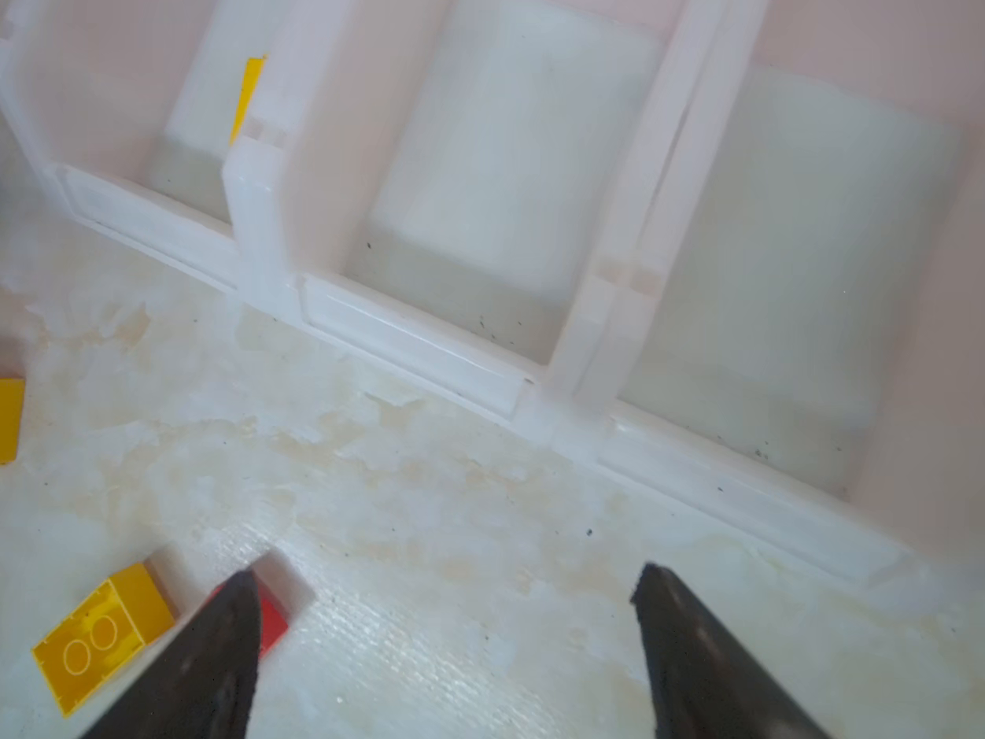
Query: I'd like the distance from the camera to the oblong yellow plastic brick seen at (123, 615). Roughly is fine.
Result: 22 cm
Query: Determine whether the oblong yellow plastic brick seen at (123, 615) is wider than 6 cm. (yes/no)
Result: no
